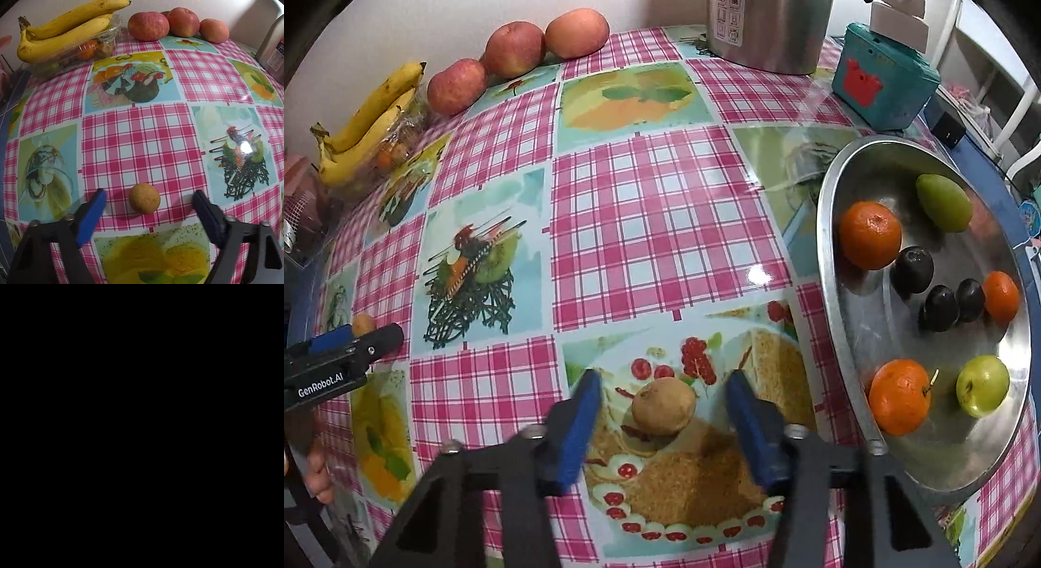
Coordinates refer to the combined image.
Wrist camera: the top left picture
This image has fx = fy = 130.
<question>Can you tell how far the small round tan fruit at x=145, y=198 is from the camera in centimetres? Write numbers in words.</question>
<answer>Ten centimetres</answer>
